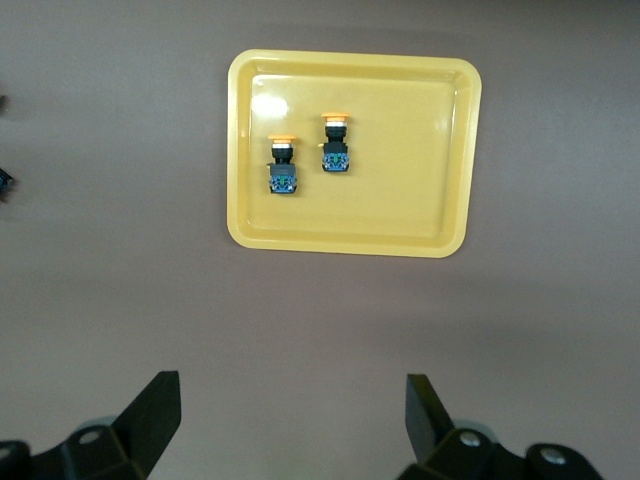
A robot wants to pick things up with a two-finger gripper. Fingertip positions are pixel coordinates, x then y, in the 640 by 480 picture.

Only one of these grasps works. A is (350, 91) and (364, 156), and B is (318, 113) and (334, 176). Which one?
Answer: B

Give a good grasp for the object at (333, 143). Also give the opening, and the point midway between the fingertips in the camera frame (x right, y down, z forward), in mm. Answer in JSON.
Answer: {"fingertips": [[316, 144], [353, 143]], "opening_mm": 52, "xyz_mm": [18, -136, 540]}

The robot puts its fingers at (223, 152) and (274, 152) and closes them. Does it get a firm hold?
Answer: No

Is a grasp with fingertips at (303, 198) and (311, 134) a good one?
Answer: No

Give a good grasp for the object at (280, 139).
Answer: [[262, 165], [303, 164]]

